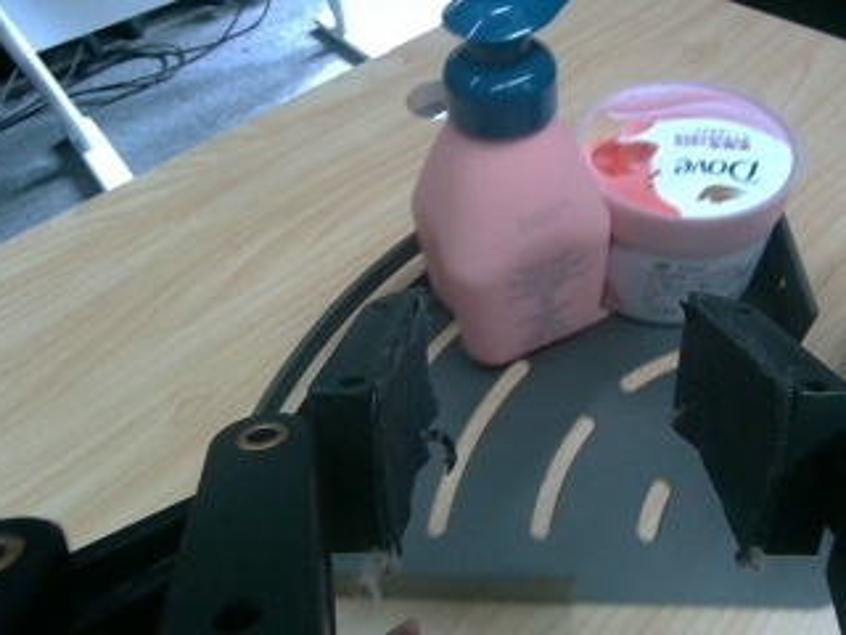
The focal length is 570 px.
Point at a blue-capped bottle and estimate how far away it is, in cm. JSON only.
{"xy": [508, 202], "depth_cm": 20.0}
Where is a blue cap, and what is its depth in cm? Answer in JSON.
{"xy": [500, 70], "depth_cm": 18.2}
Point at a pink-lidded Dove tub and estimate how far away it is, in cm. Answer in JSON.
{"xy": [691, 152], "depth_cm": 24.2}
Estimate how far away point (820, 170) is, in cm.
33.8
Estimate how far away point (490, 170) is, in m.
0.197
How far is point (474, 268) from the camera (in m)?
0.210
